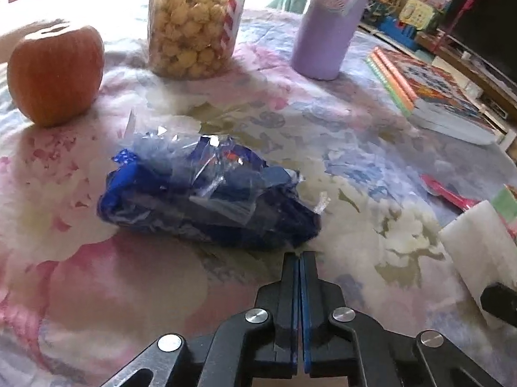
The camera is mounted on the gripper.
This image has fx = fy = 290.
Please work out how wide the crumpled blue snack wrapper located at (207, 196) is. Answer in metres. Just the number. 0.051
distance from camera to the popcorn jar located at (198, 9), in metres? Just the number. 0.189
Which has the lower depth value, the crumpled blue snack wrapper located at (207, 196) or the purple flask located at (337, 0)? crumpled blue snack wrapper
